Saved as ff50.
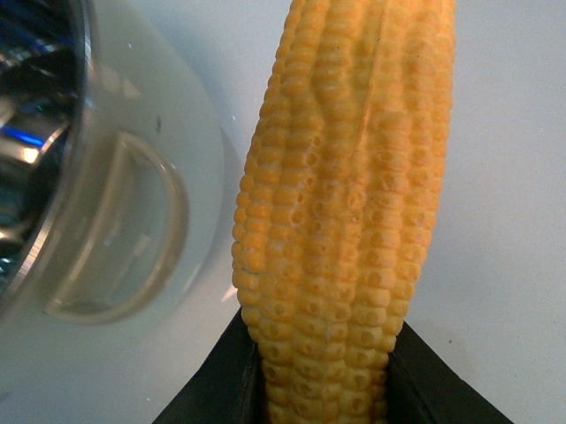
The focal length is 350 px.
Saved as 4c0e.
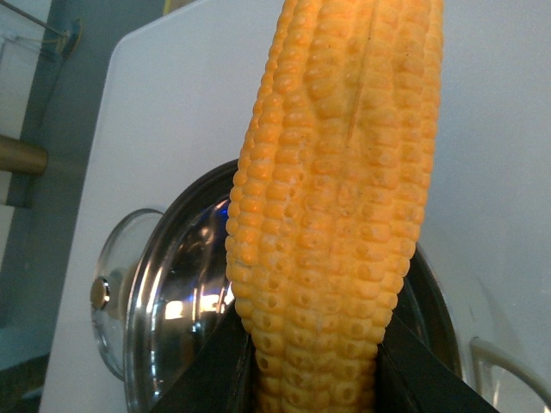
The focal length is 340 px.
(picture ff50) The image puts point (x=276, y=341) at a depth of 7.0 cm.
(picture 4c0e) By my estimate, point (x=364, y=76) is 6.9 cm from the camera.
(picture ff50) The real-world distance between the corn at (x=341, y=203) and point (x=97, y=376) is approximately 27.8 cm.
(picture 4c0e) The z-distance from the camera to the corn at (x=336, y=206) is 6.9 cm.
